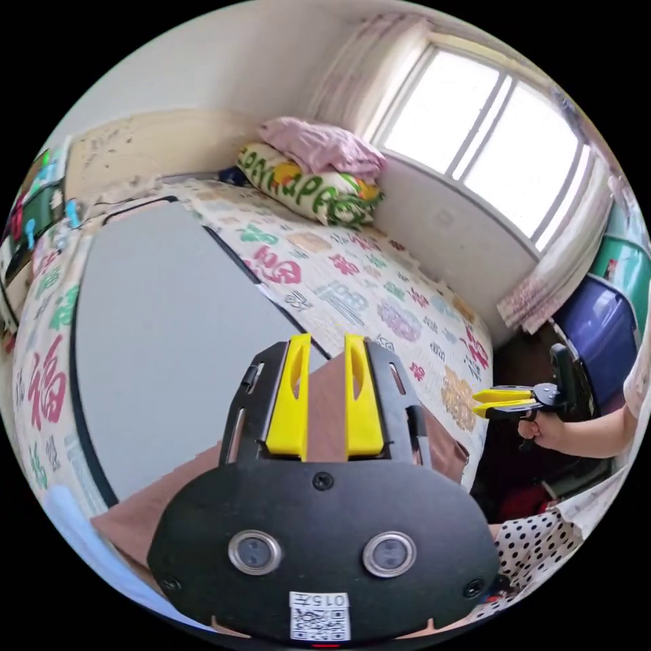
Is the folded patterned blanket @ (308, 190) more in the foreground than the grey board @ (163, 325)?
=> No.
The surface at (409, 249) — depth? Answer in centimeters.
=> It's roughly 142.9 cm from the lens.
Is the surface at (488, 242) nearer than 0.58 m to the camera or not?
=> No.
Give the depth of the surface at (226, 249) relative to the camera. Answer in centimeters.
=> 58.8 cm from the camera.
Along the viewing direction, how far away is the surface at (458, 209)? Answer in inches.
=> It's about 40.9 in away.
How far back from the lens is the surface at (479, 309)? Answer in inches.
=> 48.9 in, roughly.
